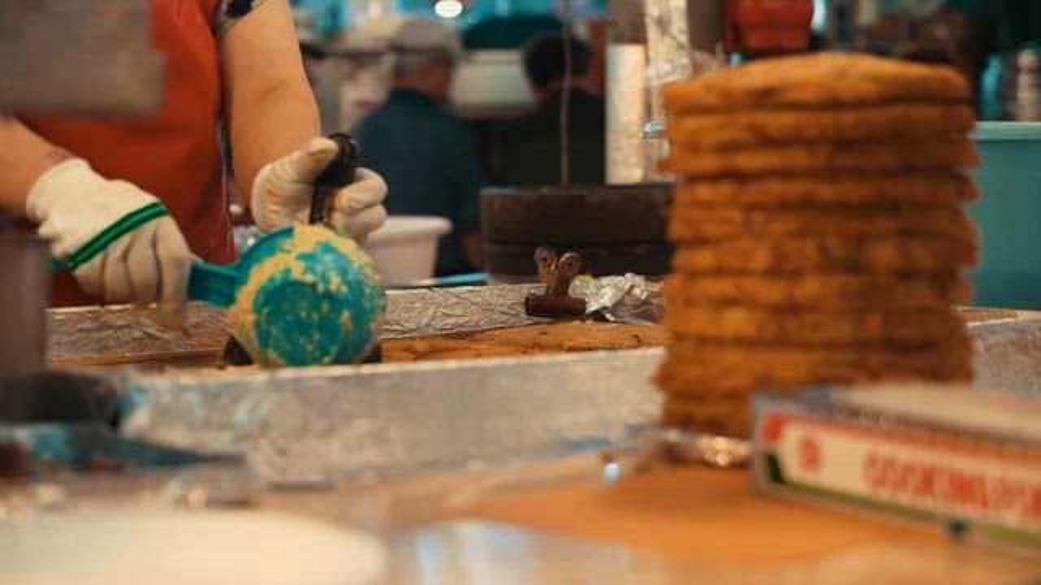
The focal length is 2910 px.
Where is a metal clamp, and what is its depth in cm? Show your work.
Location: (555, 286)
Endpoints: (552, 317), (555, 252)
Size in the image = √((555 - 552)² + (317 - 252)²) = 65 px
Physical size ≈ 7.4 cm
Depth = focal length × physical size / size in the image = 2910 × 7.4 / 65 = 331.3 cm
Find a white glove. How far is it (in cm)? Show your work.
Location: (113, 238)
Endpoints: (39, 177), (186, 299)
Size in the image = √((186 - 39)² + (299 - 177)²) = 191 px
Physical size ≈ 18.5 cm
Depth = focal length × physical size / size in the image = 2910 × 18.5 / 191 = 281.9 cm
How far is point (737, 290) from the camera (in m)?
2.446
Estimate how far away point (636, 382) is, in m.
2.607
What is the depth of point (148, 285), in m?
2.786
